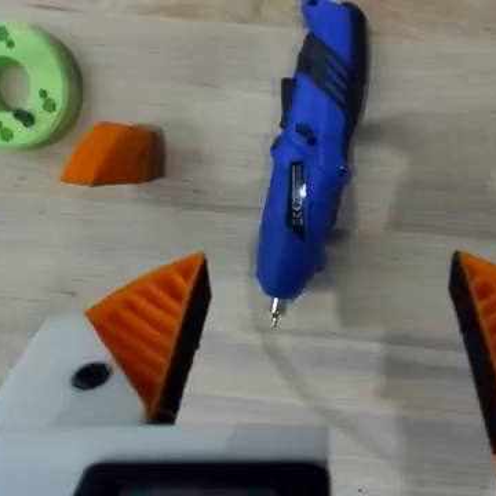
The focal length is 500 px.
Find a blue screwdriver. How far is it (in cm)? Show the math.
Position in the image: (324, 90)
Edges: (273, 157), (351, 171)
Size in the image = sqrt((351 - 273)**2 + (171 - 157)**2) = 79 px
True size ~ 5.3 cm
Depth = focal length * true size / size in the image = 500 * 5.3 / 79 = 33.5 cm
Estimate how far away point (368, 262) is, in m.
0.38
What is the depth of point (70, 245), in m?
0.39
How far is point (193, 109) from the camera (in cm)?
36.9
